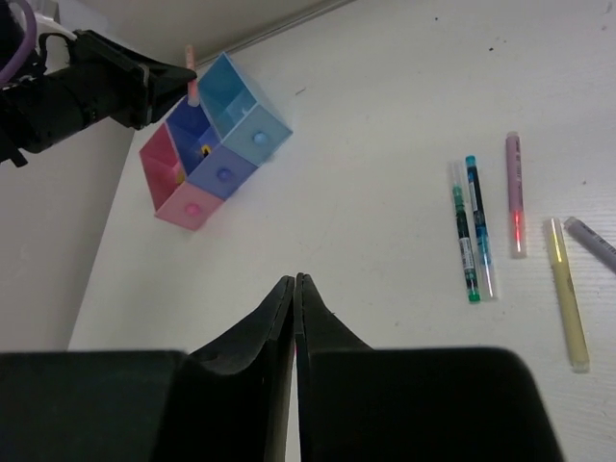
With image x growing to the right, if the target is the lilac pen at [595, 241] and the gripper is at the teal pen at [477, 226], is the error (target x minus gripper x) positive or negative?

positive

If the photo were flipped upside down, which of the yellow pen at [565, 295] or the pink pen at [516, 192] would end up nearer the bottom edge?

the pink pen

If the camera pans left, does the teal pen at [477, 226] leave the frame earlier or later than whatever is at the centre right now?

earlier

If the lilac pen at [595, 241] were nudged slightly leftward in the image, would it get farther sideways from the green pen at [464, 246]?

no

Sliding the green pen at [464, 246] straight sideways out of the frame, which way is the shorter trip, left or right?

right

